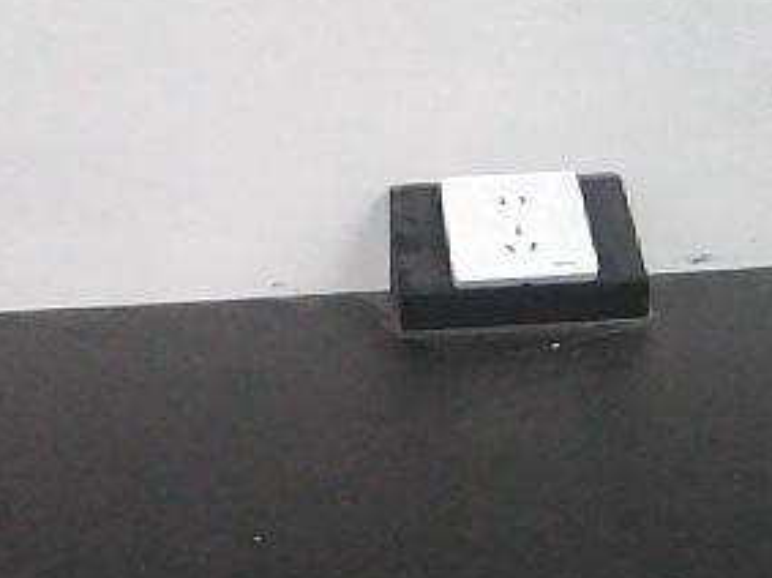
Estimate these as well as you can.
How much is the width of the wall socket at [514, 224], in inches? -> 3 in
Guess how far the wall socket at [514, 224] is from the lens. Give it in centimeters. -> 81 cm
